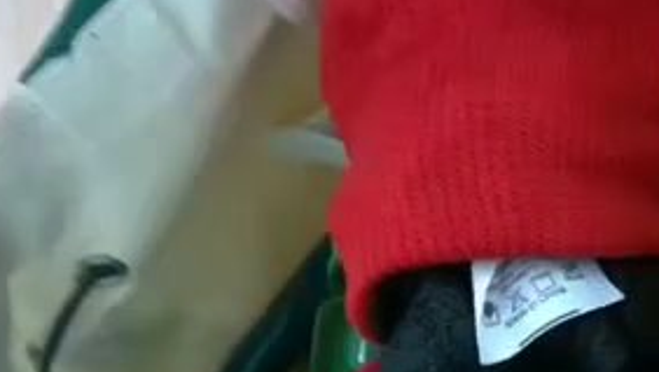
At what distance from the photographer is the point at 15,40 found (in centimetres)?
37.3

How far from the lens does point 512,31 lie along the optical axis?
0.113 meters

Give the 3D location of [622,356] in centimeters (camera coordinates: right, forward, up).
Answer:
(3.9, 9.5, -2.3)

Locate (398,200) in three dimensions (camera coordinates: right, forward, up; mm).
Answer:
(10, 112, -2)

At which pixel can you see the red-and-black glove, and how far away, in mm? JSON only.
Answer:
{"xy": [512, 118], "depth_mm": 108}

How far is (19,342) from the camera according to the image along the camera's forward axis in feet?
0.466

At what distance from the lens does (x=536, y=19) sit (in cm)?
11.3

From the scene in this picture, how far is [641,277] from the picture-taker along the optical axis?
0.101m

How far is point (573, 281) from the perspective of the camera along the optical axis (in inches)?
3.94

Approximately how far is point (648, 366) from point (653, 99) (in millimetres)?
42

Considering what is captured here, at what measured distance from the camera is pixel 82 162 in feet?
0.465

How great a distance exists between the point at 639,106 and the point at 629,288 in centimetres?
3.0

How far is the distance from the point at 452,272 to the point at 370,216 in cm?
1.6

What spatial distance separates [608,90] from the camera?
0.111 meters
